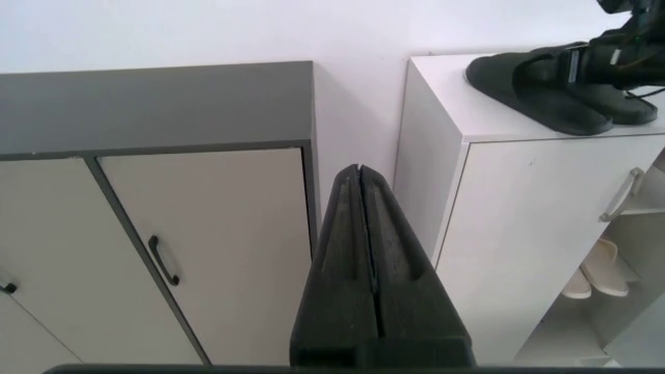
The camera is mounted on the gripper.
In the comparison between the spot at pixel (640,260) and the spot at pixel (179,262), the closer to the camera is the spot at pixel (179,262).
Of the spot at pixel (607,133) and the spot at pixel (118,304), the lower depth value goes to the spot at pixel (607,133).
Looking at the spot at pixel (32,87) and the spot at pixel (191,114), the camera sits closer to the spot at pixel (191,114).
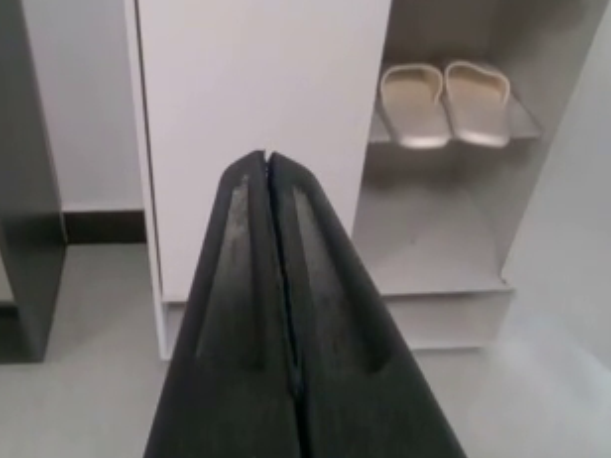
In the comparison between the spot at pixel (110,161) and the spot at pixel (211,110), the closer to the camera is the spot at pixel (211,110).
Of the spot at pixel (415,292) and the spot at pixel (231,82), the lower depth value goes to the spot at pixel (231,82).
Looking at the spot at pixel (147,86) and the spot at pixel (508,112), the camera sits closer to the spot at pixel (147,86).
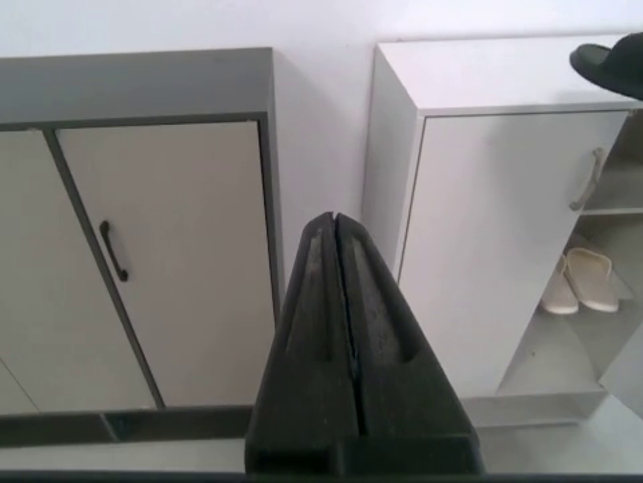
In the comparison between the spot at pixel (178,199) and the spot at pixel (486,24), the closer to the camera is the spot at pixel (178,199).
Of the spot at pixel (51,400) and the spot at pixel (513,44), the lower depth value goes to the spot at pixel (513,44).
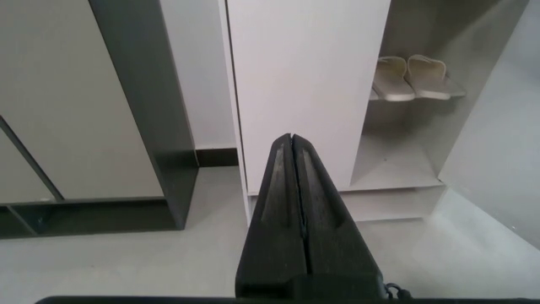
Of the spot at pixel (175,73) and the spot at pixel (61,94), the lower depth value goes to the spot at pixel (61,94).
